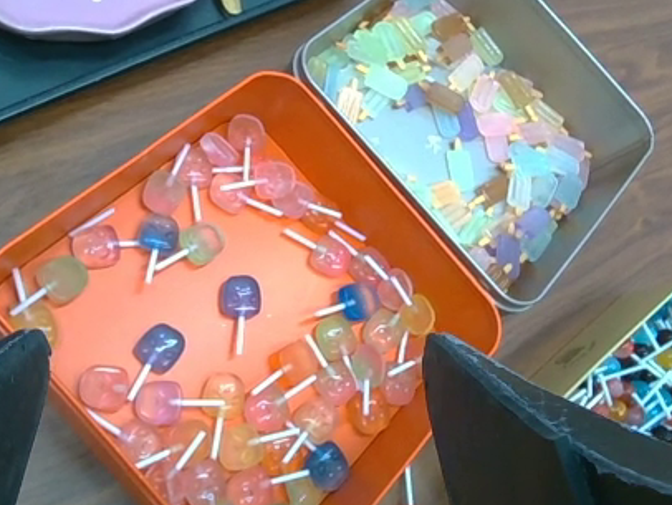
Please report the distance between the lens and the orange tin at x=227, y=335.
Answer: Roughly 12.9 inches from the viewpoint.
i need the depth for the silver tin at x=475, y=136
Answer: Depth: 17.2 inches.
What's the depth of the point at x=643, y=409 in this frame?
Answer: It's roughly 16.3 inches from the lens.
